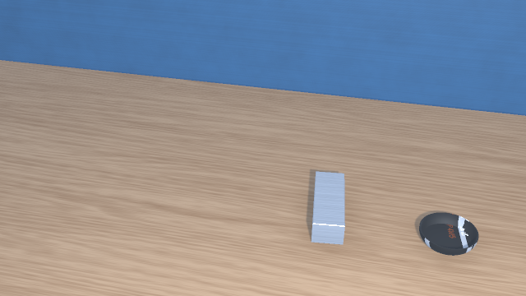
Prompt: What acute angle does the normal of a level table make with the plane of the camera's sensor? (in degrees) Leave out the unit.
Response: 32

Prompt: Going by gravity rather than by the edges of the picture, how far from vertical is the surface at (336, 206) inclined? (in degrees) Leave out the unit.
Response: 90

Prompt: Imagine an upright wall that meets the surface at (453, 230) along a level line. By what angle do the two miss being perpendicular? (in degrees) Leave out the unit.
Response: 1

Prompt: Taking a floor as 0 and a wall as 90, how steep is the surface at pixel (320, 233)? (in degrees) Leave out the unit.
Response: 90

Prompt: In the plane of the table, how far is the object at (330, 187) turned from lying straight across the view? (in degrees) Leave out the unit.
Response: 84

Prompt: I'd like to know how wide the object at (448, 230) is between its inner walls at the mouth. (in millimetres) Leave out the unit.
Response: 64

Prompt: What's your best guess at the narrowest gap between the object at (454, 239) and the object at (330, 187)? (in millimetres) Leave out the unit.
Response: 87

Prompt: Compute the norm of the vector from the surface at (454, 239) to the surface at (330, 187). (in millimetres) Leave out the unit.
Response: 157

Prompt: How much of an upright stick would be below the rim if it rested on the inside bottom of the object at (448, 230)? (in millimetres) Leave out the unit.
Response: 13

